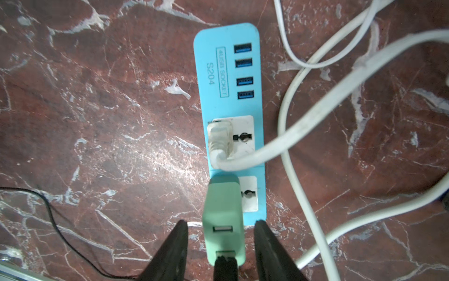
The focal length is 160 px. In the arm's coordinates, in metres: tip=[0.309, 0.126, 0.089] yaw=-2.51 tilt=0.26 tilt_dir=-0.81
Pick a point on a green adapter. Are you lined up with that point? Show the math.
Green adapter: pixel (223, 213)
Where the gripper would land: (221, 225)
Offset right in the image ≈ 0.001 m
Offset up in the image ≈ 0.007 m
Image right, in the arm's axes = (cos(yaw), sin(yaw)) = (cos(-2.51), sin(-2.51)) = (-0.807, -0.590)
Image up, in the arm's axes = (-sin(yaw), cos(yaw)) = (0.590, -0.807)
Move = offset right × image right + offset up × image up = 0.001 × (-0.807, -0.590) + 0.007 × (0.590, -0.807) = (0.003, -0.006) m
Target = tip + move = (0.309, 0.126) + (0.003, -0.006) = (0.312, 0.120) m
Length of the move = √(0.003² + (-0.006)²) = 0.007 m
Lined up (within 0.02 m)? 0.007 < 0.02, so yes
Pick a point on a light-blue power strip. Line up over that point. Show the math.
Light-blue power strip: pixel (226, 47)
Where the gripper would land: (221, 225)
Offset right in the image ≈ 0.001 m
Offset up in the image ≈ 0.107 m
Image right, in the arm's axes = (cos(yaw), sin(yaw)) = (cos(-2.51), sin(-2.51)) = (-0.807, -0.590)
Image up, in the arm's axes = (-sin(yaw), cos(yaw)) = (0.590, -0.807)
Move = offset right × image right + offset up × image up = 0.001 × (-0.807, -0.590) + 0.107 × (0.590, -0.807) = (0.062, -0.087) m
Target = tip + move = (0.309, 0.126) + (0.062, -0.087) = (0.371, 0.039) m
Length of the move = √(0.062² + (-0.087)²) = 0.107 m
Lined up before moving (within 0.02 m)? 0.107 ≥ 0.02, so no
